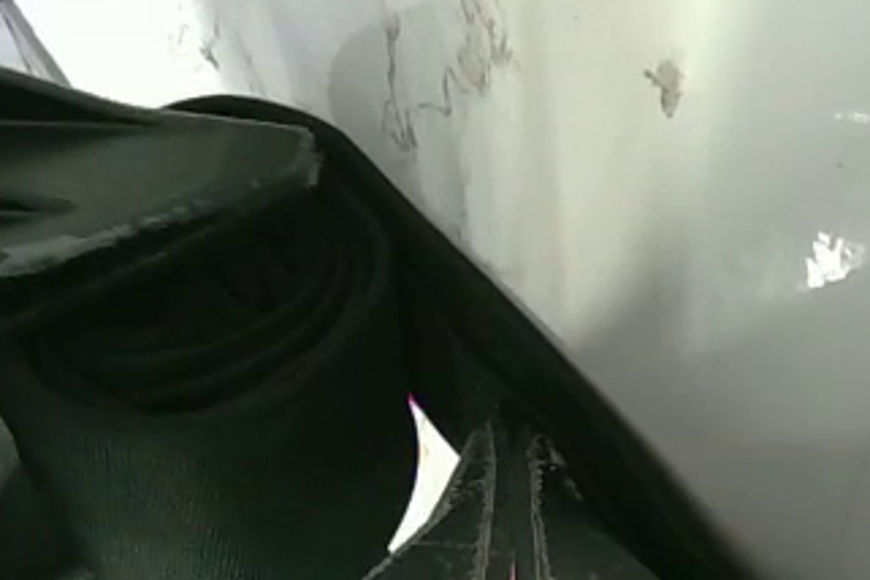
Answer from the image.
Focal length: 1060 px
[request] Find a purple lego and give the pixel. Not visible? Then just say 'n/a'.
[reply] n/a
